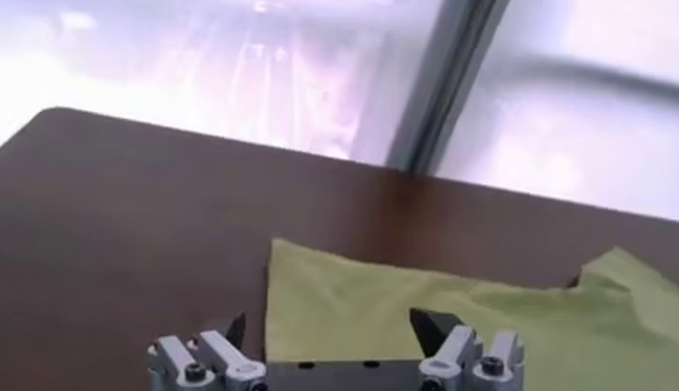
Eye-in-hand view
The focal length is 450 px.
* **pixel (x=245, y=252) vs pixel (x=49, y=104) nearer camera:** pixel (x=245, y=252)
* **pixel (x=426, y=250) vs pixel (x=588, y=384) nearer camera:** pixel (x=588, y=384)
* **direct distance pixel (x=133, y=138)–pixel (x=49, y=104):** 10.5 inches
